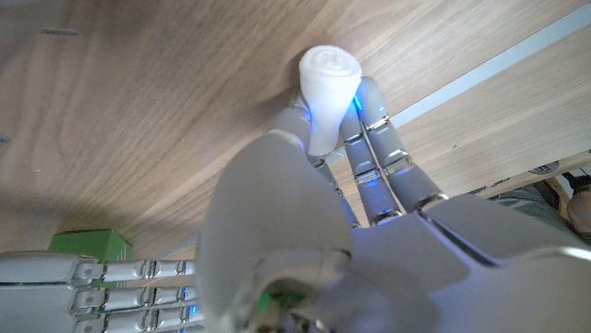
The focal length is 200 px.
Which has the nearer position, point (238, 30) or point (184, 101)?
point (238, 30)

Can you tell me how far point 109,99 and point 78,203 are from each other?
0.509ft

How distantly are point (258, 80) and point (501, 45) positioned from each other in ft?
0.559

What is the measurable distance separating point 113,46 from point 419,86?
0.660ft

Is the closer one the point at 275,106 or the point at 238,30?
the point at 238,30

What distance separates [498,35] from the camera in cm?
13.6

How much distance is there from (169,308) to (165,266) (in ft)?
0.128

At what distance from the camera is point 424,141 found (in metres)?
0.217

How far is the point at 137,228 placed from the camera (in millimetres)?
276

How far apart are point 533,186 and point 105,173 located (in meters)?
1.508

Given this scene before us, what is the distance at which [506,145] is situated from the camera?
247 millimetres

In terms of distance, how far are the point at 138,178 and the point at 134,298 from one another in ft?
0.350

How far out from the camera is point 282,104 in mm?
155

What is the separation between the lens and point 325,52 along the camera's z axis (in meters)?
0.115

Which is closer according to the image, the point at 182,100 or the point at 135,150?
the point at 182,100

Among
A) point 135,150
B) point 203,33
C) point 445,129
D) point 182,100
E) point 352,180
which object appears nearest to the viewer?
point 203,33

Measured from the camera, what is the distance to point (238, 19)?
0.358ft

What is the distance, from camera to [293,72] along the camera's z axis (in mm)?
136

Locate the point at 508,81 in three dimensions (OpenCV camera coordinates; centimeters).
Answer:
(17.4, -7.1, 16.8)

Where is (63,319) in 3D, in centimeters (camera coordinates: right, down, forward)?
(-18.0, 10.1, 15.8)

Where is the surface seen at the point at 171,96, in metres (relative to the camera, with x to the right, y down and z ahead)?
(-0.084, -0.049, 0.138)

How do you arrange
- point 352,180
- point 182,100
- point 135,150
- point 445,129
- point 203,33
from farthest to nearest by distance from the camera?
point 352,180
point 445,129
point 135,150
point 182,100
point 203,33

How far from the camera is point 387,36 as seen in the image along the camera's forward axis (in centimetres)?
12.7
